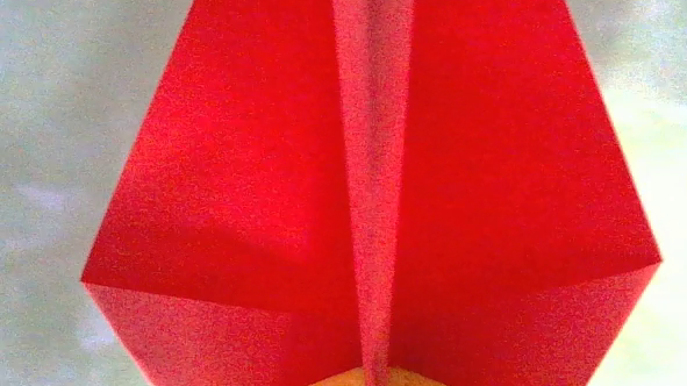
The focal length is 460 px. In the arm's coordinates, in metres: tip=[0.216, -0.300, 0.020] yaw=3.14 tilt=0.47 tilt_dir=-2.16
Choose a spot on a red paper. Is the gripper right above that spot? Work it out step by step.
Red paper: at (329, 141)
Going straight down, the gripper lands at: (367, 346)
Gap right in the picture: about -0.011 m
Gap up in the picture: about 0.045 m
Picture right, in the arm's axes = (cos(yaw), sin(yaw)) = (cos(3.14), sin(3.14)) = (-1.000, 0.002)
Picture up, in the arm's axes = (-sin(yaw), cos(yaw)) = (-0.002, -1.000)
Move = gap right * picture right + gap up * picture up = -0.011 * (-1.000, 0.002) + 0.045 * (-0.002, -1.000) = (0.011, -0.045) m
New position = tip + move = (0.216, -0.300) + (0.011, -0.045) = (0.227, -0.345) m
Distance to move = sqrt(0.011^2 + (-0.045)^2) = 0.046 m
Lined up (within 0.02 m)? 0.046 >= 0.02, so no
